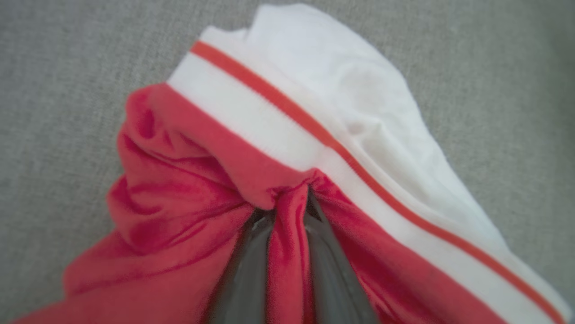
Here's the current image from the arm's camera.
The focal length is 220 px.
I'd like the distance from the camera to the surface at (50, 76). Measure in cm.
Around 8.8 cm.
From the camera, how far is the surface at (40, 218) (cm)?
7.9 cm.
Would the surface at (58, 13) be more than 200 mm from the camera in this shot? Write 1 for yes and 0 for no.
0
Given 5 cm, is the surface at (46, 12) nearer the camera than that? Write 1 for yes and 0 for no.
0
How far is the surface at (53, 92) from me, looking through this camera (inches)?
Estimated at 3.4 in.
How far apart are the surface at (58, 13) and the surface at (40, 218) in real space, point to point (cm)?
Roughly 9.1 cm.
